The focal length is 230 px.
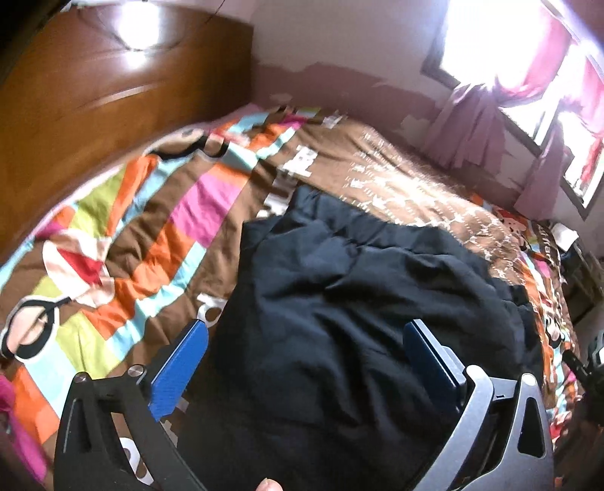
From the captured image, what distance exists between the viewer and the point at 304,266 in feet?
0.641

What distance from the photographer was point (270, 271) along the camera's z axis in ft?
0.617

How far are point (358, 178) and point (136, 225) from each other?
19.45 inches

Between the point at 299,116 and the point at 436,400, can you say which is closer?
the point at 436,400

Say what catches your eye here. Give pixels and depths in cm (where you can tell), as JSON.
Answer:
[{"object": "wooden headboard", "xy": [94, 94]}, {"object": "large black padded garment", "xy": [340, 310], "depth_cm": 17.9}]

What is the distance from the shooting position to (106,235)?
0.281 metres

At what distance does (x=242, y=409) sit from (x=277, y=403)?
26 millimetres

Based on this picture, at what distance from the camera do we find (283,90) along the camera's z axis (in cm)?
97.6

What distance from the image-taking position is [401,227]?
24.3cm

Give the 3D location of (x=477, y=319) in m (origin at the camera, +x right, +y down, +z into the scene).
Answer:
(0.160, 0.061, 0.162)

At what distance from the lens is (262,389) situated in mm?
142

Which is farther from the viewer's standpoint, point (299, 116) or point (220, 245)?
point (299, 116)

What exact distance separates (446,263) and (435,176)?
853 millimetres

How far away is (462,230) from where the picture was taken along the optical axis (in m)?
0.525

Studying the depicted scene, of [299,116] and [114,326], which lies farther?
[299,116]

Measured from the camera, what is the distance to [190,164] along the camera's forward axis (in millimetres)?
431

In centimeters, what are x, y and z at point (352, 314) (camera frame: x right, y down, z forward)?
(3.9, 4.9, 17.7)

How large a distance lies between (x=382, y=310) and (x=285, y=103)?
1194 millimetres
